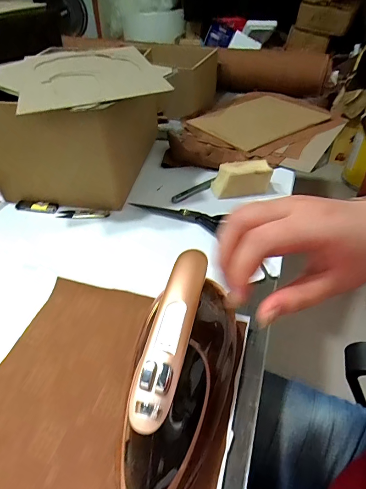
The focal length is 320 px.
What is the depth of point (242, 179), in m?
0.604
